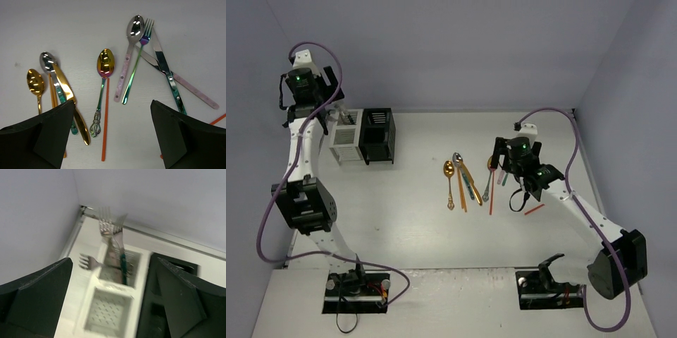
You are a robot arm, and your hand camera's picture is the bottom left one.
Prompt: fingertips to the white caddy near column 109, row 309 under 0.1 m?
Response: no

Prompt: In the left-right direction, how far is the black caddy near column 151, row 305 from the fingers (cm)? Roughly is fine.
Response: right by 7 cm

